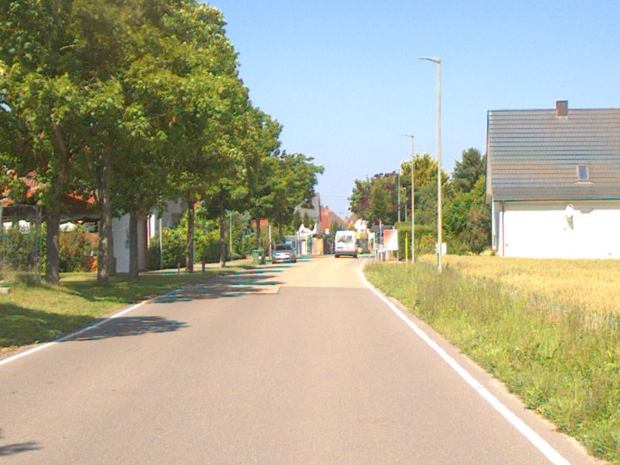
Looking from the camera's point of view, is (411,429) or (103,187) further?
(103,187)

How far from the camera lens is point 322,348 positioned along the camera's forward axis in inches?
681

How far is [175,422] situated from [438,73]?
122 ft

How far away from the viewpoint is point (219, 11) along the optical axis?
148 feet

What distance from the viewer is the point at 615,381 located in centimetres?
1131

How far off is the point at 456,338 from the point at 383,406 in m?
7.46

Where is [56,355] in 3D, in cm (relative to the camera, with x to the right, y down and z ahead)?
(-347, 161, 1672)

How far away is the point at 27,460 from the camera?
28.2ft

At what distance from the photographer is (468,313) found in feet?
66.3

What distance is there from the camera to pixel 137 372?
14.2m

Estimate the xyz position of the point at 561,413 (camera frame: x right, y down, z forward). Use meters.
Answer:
(2.16, 1.49, 10.41)

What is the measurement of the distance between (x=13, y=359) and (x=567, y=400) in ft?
27.2

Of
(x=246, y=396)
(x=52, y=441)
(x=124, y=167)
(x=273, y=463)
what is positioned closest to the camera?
(x=273, y=463)

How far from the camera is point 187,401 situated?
11654mm

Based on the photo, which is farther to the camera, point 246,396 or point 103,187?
point 103,187

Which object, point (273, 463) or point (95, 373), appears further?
point (95, 373)

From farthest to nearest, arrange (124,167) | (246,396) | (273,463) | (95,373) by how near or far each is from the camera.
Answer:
(124,167)
(95,373)
(246,396)
(273,463)

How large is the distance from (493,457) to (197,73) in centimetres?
2591

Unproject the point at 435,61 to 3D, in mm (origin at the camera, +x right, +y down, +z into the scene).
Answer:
(4796, -6184, 46220)

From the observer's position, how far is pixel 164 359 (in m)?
15.9

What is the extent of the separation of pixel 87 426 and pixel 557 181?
71133 millimetres

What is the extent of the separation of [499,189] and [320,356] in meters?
64.0

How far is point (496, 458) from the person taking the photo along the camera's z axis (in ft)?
28.2
